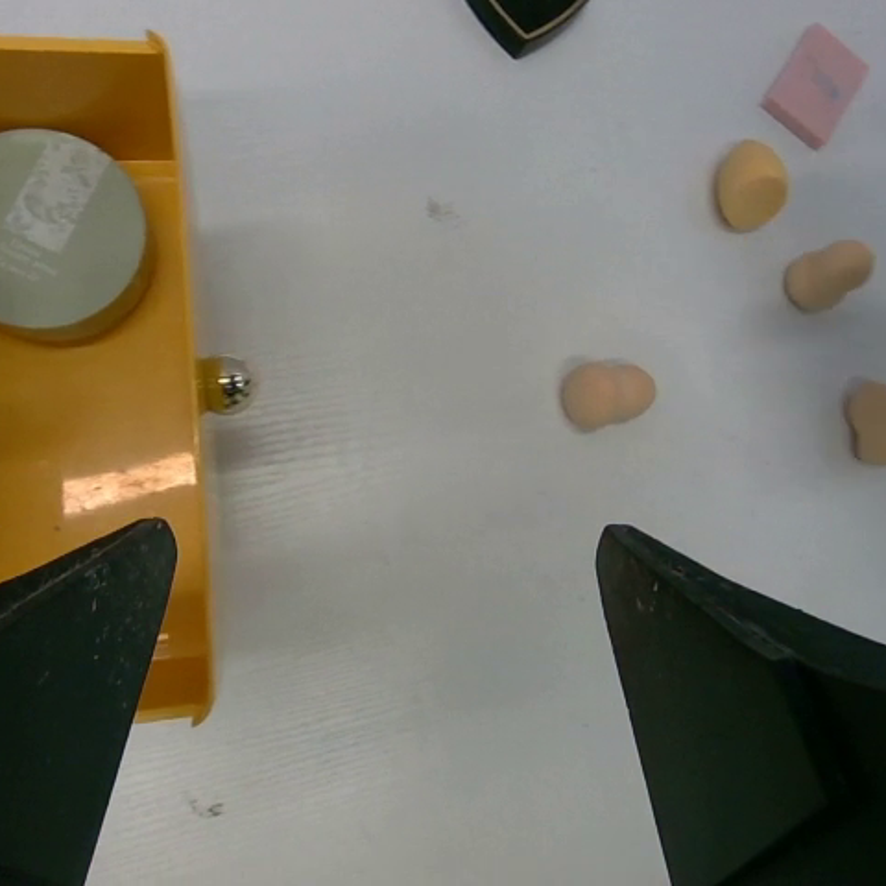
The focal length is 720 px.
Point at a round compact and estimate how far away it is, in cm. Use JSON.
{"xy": [35, 226], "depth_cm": 26.1}
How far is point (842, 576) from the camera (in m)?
0.464
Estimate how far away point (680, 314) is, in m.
0.457
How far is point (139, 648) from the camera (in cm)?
13.3
